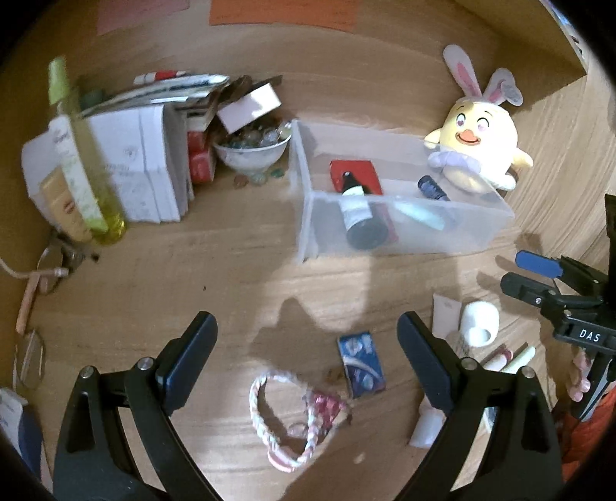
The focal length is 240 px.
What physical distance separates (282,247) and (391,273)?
11.1cm

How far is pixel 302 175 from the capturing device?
17.9 cm

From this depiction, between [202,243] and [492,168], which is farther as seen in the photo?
[492,168]

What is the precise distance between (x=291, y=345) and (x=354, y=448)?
9.3cm

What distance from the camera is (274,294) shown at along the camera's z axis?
0.197 metres

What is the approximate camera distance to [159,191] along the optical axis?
0.202 metres

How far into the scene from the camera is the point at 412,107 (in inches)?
13.69

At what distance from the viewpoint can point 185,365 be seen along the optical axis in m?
0.071

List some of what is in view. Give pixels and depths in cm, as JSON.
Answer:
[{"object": "dark bottle", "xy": [359, 215], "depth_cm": 18.5}, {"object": "blue packet", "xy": [362, 364], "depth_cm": 15.6}, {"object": "tabletop", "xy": [153, 293], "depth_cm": 17.9}]

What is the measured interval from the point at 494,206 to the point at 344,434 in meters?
0.306

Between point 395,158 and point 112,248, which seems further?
point 395,158

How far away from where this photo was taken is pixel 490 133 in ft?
0.859

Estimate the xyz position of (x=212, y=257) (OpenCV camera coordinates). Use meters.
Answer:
(-0.091, 0.006, 0.214)

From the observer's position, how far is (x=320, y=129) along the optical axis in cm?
27.4

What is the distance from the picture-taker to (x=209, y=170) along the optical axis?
258 mm

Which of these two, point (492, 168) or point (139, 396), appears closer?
point (139, 396)

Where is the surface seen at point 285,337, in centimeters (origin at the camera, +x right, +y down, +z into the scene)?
(-1.7, 6.7, 17.3)

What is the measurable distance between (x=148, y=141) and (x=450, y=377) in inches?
10.05
